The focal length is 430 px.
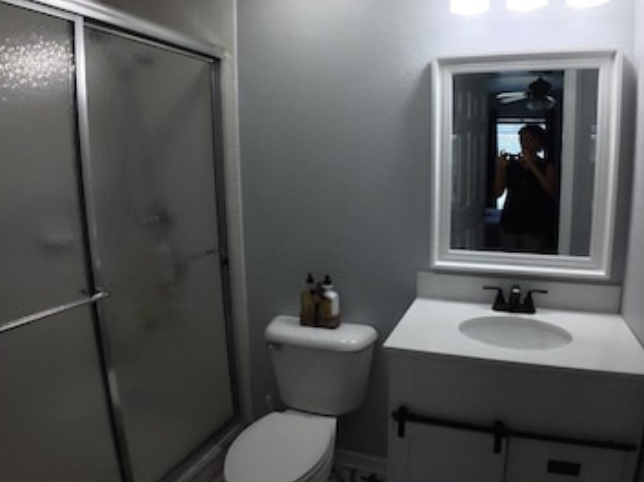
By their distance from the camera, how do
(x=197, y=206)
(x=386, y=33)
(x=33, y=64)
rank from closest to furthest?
(x=33, y=64)
(x=386, y=33)
(x=197, y=206)

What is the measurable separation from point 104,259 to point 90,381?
17.1 inches

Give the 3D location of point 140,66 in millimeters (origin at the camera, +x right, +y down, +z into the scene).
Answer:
(-678, -672, 1682)

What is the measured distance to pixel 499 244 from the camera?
1.56 m

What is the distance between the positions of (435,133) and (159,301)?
1.30 meters

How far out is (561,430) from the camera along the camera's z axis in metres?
1.16

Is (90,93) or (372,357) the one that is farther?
(372,357)

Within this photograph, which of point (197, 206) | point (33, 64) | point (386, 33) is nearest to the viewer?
point (33, 64)

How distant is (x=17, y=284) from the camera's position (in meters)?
1.37

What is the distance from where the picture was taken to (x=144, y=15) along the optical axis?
203cm

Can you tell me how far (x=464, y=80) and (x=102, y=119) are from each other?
1.29m

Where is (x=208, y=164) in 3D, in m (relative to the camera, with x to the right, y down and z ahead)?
(-0.50, -0.35, 1.96)

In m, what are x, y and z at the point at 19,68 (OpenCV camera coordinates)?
(-0.87, -0.51, 1.31)

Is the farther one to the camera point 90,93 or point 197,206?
point 197,206

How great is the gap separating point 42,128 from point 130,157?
0.31 m

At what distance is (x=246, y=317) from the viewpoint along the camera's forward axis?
81.6 inches

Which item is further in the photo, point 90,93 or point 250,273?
point 250,273

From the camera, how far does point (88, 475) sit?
1611 mm

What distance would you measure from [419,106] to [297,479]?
137 cm

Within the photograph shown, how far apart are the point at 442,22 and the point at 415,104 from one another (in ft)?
1.00

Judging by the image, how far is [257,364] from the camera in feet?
6.87

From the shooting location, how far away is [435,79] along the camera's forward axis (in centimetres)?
150

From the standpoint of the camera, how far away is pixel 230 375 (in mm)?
2157
